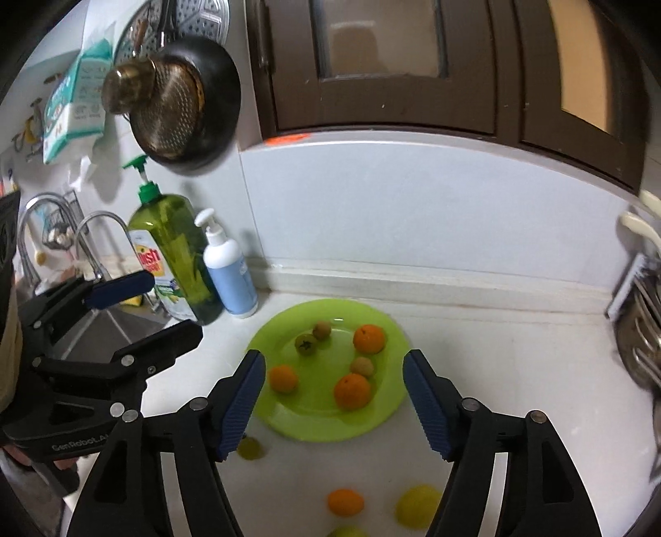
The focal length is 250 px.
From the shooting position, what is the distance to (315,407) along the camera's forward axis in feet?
0.913

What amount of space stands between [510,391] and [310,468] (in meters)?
0.270

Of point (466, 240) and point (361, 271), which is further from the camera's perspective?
point (361, 271)

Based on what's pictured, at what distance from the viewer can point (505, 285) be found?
349mm

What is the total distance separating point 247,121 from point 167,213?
0.179m

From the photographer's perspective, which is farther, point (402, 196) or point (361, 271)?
point (361, 271)

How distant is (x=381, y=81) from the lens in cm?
27.0

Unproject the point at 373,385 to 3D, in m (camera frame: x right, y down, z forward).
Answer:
(0.048, 0.123, 0.290)

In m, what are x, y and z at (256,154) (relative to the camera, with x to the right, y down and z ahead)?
(-0.108, -0.182, 0.314)

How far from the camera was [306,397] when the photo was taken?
0.290 meters

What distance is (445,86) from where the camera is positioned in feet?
0.824

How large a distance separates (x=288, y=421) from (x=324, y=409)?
0.045 metres

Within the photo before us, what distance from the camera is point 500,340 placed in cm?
32.4

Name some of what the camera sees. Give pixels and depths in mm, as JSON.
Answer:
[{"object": "plate", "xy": [265, 409], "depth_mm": 267}, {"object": "dull yellow fruit", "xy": [251, 450], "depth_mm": 223}]

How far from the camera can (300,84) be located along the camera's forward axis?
0.292 metres

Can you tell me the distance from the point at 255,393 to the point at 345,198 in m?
0.292

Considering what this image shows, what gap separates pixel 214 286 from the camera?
39.6 cm

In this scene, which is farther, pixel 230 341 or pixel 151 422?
pixel 230 341
